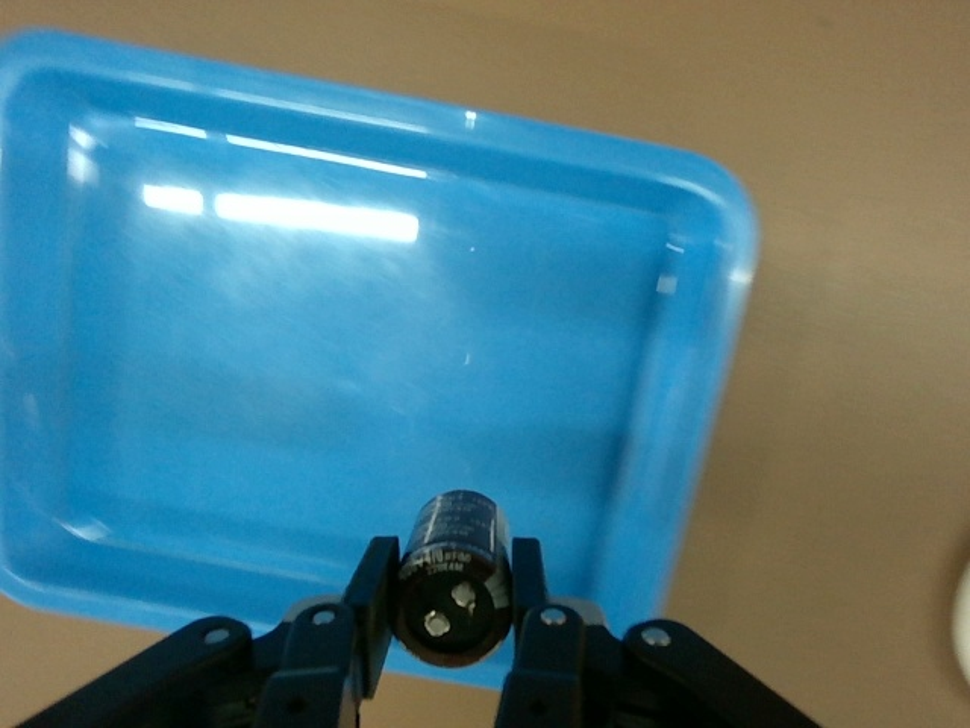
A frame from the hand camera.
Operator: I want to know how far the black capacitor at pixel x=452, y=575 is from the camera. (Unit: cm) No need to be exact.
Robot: 13 centimetres
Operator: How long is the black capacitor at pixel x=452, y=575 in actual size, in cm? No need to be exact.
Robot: 5 centimetres
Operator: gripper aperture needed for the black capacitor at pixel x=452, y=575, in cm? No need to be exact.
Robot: 3 centimetres
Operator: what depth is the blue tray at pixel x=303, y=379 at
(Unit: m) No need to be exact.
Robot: 0.29 metres
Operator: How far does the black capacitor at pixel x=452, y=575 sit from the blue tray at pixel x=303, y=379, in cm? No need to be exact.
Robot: 18 centimetres
